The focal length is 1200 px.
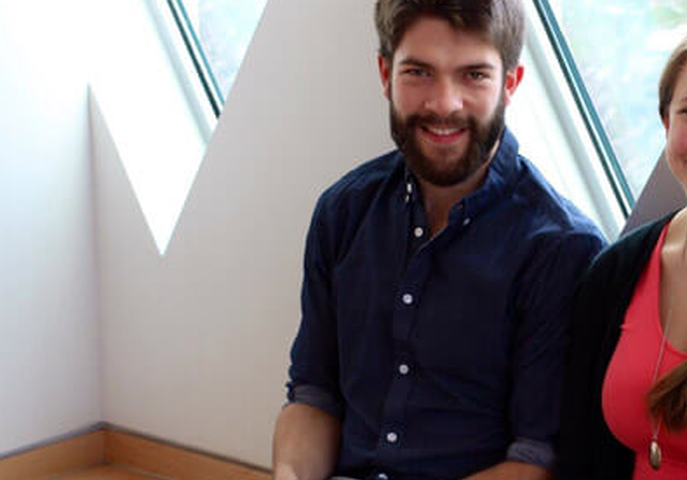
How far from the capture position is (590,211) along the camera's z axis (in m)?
2.63

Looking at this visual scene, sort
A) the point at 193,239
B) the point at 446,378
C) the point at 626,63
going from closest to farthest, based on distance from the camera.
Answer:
the point at 446,378 → the point at 626,63 → the point at 193,239

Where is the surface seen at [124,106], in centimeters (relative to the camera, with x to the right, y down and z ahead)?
(-62, -38, 346)

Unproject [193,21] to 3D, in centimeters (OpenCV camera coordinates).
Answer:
(-43, -62, 348)

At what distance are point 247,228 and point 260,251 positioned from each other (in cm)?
7

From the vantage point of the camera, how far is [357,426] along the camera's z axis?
2.15 m

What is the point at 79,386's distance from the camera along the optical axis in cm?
352

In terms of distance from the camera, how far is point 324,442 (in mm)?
2201

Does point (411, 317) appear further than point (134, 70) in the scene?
No

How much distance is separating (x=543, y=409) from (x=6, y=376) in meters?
1.87

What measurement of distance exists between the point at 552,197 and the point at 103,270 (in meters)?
1.82

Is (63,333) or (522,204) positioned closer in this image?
(522,204)

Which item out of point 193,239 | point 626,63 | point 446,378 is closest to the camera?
point 446,378

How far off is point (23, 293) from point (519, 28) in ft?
5.99

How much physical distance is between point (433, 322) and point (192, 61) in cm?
171

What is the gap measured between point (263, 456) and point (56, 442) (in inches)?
28.1

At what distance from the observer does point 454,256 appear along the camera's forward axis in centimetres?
204

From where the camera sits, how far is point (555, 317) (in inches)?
76.9

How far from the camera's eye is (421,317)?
80.7 inches

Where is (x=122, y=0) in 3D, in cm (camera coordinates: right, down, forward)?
(-64, -69, 351)

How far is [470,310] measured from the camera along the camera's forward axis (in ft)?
6.58

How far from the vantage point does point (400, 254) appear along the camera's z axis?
2109mm

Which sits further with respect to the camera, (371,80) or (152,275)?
(152,275)
